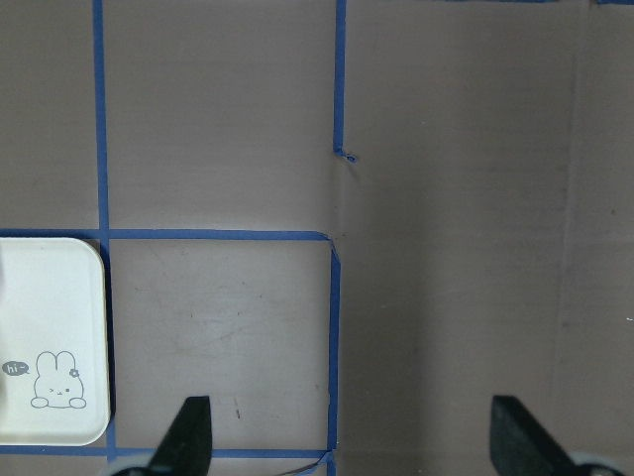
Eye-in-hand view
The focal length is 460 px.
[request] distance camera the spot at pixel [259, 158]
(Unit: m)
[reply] Looks like 0.466 m.
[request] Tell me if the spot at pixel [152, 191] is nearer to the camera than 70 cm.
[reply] yes
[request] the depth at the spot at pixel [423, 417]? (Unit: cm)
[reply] 49.6 cm, roughly.
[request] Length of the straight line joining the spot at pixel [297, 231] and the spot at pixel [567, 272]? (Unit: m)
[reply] Roughly 0.285 m.
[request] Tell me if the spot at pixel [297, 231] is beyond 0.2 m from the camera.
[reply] yes
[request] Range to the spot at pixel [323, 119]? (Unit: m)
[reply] It's roughly 0.462 m from the lens.
